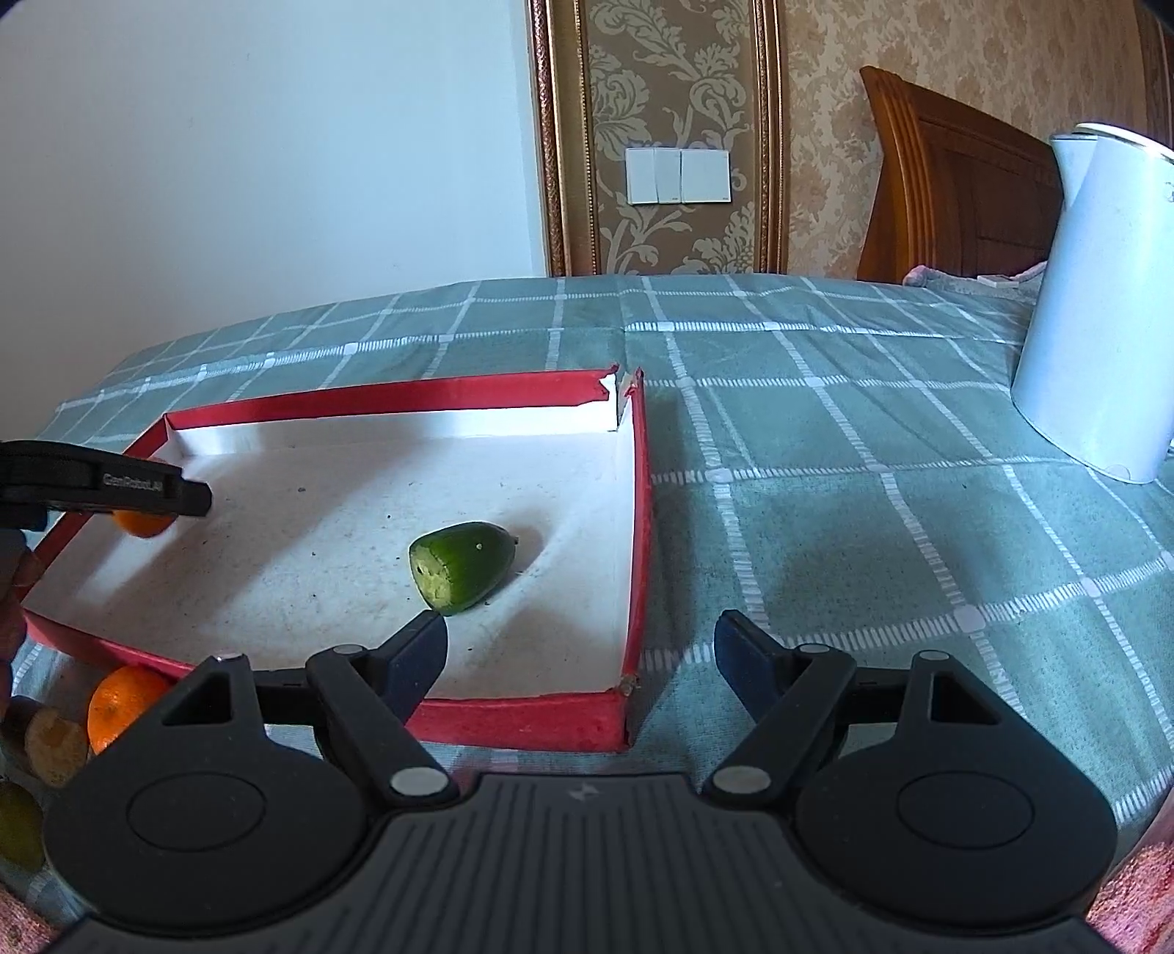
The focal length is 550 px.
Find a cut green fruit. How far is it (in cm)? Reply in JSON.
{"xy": [458, 564], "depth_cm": 18.8}
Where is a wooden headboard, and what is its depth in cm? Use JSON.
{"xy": [968, 194], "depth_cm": 79.3}
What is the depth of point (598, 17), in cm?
56.2
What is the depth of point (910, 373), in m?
0.354
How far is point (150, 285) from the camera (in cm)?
66.2
